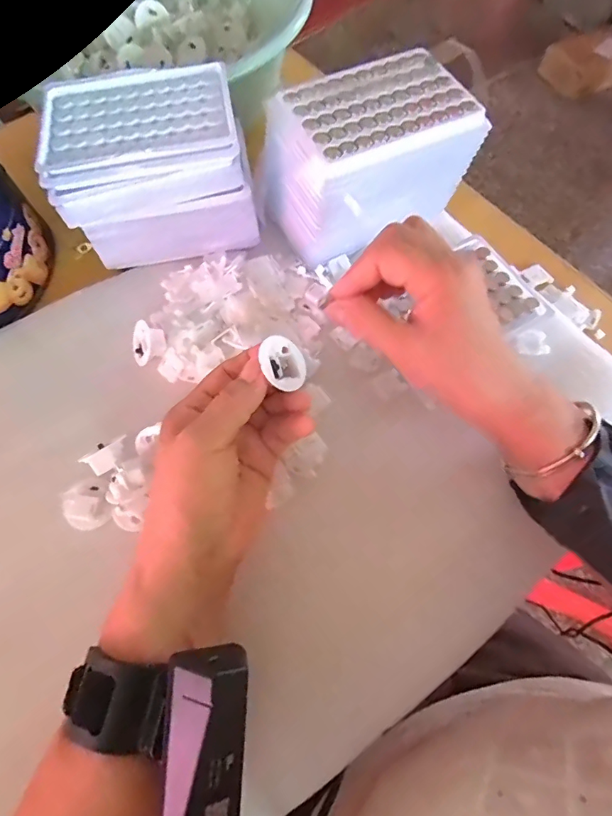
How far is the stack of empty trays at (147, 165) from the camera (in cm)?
35.2
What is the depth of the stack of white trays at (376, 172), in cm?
34.8
